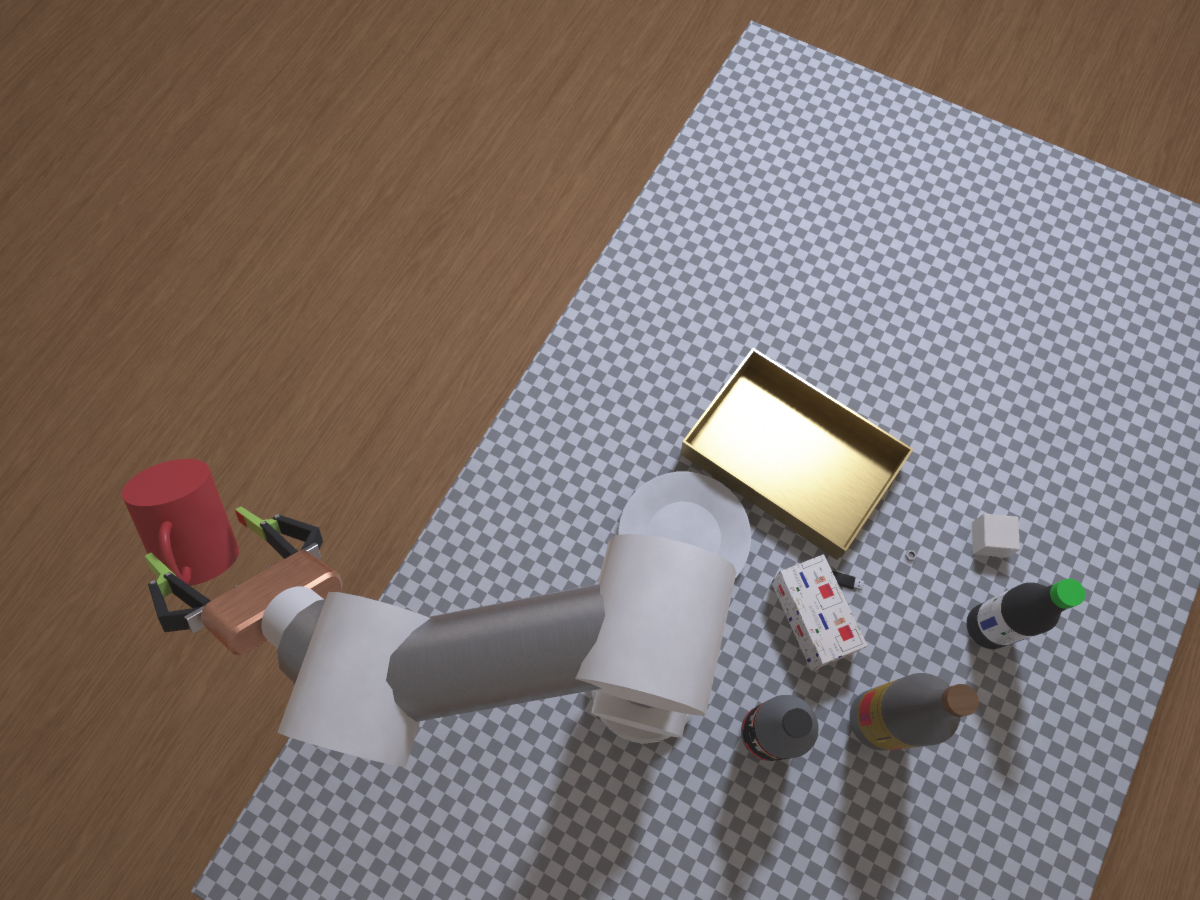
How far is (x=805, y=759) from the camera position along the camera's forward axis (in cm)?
115.3

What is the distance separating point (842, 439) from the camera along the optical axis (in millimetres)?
1294

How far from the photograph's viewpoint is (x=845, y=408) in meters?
1.257

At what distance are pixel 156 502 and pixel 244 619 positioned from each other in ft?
0.616

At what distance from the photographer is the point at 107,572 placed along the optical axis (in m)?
2.078

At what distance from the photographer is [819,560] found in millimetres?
1166

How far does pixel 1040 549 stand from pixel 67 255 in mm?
2361

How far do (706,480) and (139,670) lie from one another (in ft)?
4.729

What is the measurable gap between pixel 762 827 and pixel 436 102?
2.086m

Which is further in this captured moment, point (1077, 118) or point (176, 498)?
point (1077, 118)

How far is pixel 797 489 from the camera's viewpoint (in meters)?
1.270

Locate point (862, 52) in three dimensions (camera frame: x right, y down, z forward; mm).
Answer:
(730, -1105, 2543)

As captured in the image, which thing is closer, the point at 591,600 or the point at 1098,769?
the point at 591,600

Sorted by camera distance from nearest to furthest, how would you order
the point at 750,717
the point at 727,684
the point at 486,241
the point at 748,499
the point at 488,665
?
the point at 488,665
the point at 750,717
the point at 727,684
the point at 748,499
the point at 486,241

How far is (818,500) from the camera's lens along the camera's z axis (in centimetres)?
126.4

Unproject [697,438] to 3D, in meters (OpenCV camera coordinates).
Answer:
(0.138, -0.016, 1.299)

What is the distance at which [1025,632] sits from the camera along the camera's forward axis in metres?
1.074
